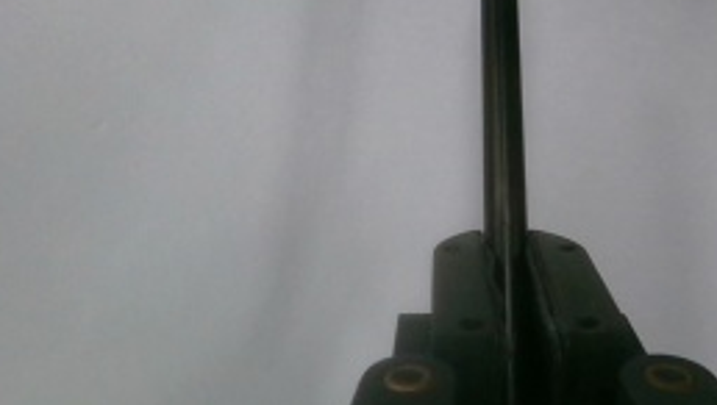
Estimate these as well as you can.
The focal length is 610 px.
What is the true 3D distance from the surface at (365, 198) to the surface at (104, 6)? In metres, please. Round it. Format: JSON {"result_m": 0.09}
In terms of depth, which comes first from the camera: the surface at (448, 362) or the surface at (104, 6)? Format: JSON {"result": "surface at (448, 362)"}
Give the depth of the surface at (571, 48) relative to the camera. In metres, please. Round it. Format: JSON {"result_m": 0.19}
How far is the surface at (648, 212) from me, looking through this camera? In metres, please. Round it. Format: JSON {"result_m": 0.17}
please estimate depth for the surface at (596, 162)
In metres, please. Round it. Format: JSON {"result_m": 0.17}
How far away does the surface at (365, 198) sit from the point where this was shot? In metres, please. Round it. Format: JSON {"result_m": 0.17}
